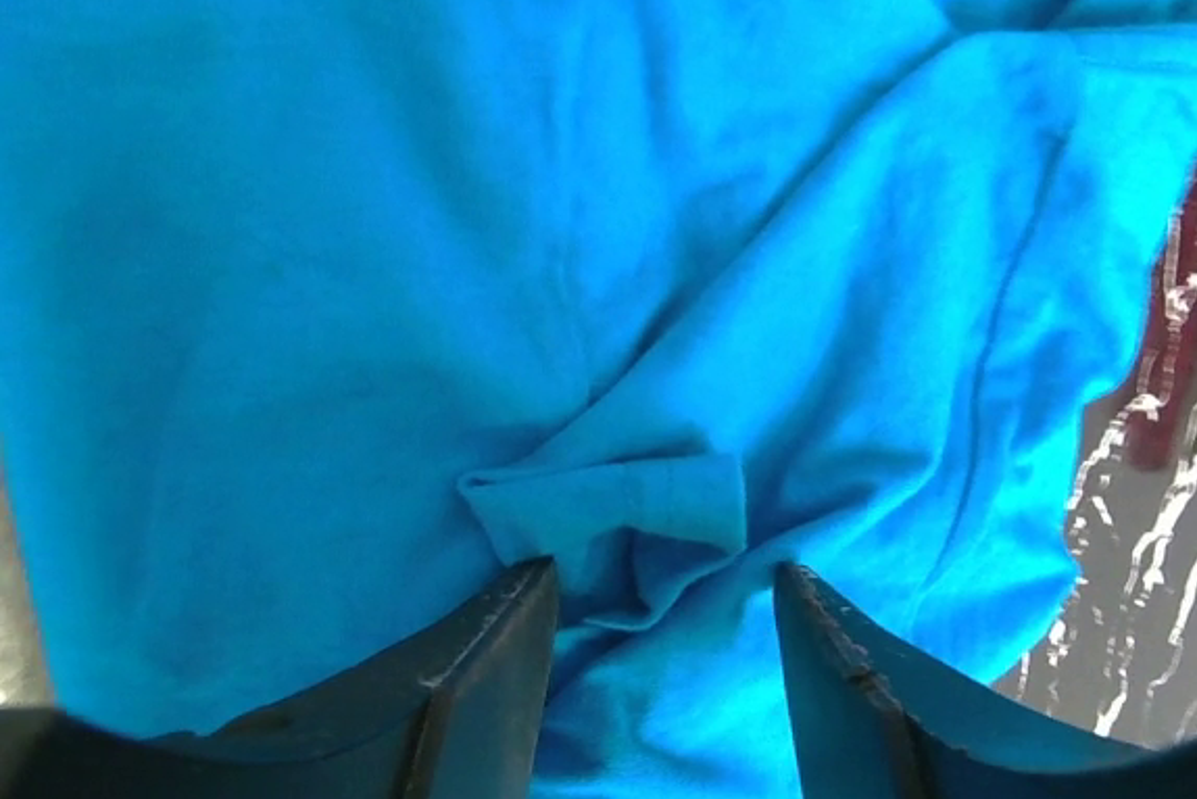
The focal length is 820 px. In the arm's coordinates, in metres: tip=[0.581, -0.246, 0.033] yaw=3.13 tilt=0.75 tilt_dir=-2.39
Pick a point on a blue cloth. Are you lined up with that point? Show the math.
Blue cloth: at (682, 278)
Where the gripper would land if it went straight down: (652, 572)
Offset right in the picture ≈ 0.012 m
Offset up in the picture ≈ 0.052 m
Picture right, in the arm's axes = (cos(yaw), sin(yaw)) = (cos(3.13), sin(3.13)) = (-1.000, 0.012)
Picture up, in the arm's axes = (-sin(yaw), cos(yaw)) = (-0.012, -1.000)
Move = offset right · picture right + offset up · picture up = 0.012 · (-1.000, 0.012) + 0.052 · (-0.012, -1.000) = (-0.013, -0.052) m
Goal = tip + move = (0.581, -0.246) + (-0.013, -0.052) = (0.568, -0.298) m
Length of the move = √((-0.013)² + (-0.052)²) = 0.054 m
Lined up (within 0.02 m)? 0.054 ≥ 0.02, so no
